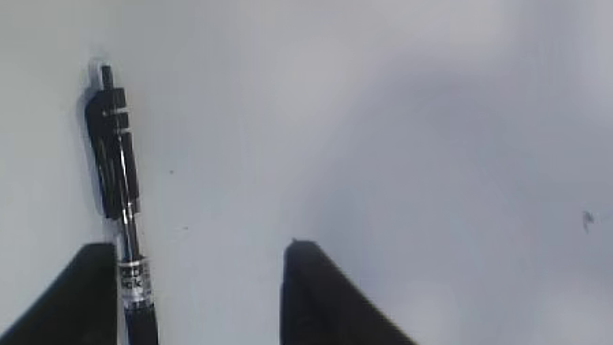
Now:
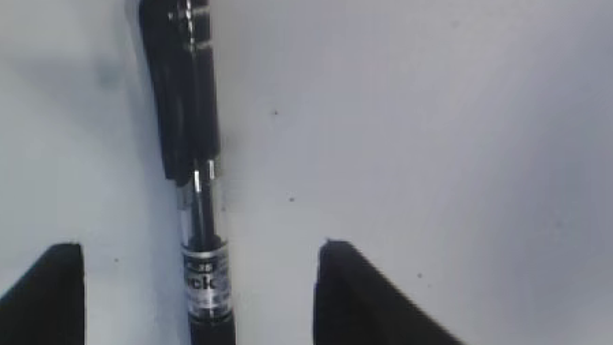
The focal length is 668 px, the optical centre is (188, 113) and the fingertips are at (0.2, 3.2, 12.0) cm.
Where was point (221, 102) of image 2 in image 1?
[137, 165]
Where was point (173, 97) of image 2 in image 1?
[108, 160]
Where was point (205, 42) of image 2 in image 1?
[126, 129]
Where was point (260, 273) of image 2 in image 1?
[169, 279]
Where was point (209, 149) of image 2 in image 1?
[132, 194]
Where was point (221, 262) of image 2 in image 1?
[144, 269]
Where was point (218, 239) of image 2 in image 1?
[141, 254]
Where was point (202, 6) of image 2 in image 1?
[123, 107]
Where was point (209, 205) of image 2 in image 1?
[134, 230]
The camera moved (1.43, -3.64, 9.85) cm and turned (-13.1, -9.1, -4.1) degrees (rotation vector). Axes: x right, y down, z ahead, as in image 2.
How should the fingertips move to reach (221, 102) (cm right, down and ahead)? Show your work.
Match in image 1: (137, 165)
Lens distortion: small
Without the rotation = (137, 165) rotated by (13.1, 9.1, 4.1) degrees = (246, 11)
Disparity in y = 11 - 102 = -91 px
Pixels from centre = 11 - 113 = -102 px
Depth = (focal length · move down - pixels from centre · move ahead) / disparity = (668 · (-3.64) - (-102) · 9.85) / (-91) = (-2431.52 - (-1004.7)) / (-91) = -1426.82 / (-91) = 15.7 cm
Right of the camera = (x - centre x) · depth / focal length = (221 - 188) · 15.7 / 668 = 0.8 cm
Down from the camera = (y - centre y) · depth / focal length = (102 - 113) · 15.7 / 668 = -0.3 cm
Offset = (right, down, depth) - fingertips = (0.8, -0.3, 15.7) - (0.2, 3.2, 12.0) = (0.6, -3.5, 3.7) cm
If I closed now, would that point be between the fingertips? no
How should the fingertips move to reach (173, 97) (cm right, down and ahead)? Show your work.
Match in image 1: (108, 160)
Lens distortion: small
Without the rotation = (108, 160) rotated by (13.1, 9.1, 4.1) degrees = (217, 4)
Disparity in y = 4 - 97 = -93 px
Pixels from centre = 4 - 113 = -109 px
Depth = (focal length · move down - pixels from centre · move ahead) / disparity = (668 · (-3.64) - (-109) · 9.85) / (-93) = (-2431.52 - (-1073.65)) / (-93) = -1357.87 / (-93) = 14.6 cm
Right of the camera = (x - centre x) · depth / focal length = (173 - 188) · 14.6 / 668 = -0.3 cm
Down from the camera = (y - centre y) · depth / focal length = (97 - 113) · 14.6 / 668 = -0.3 cm
Offset = (right, down, depth) - fingertips = (-0.3, -0.3, 14.6) - (0.2, 3.2, 12.0) = (-0.5, -3.5, 2.6) cm
If I closed now, would that point be between the fingertips? no
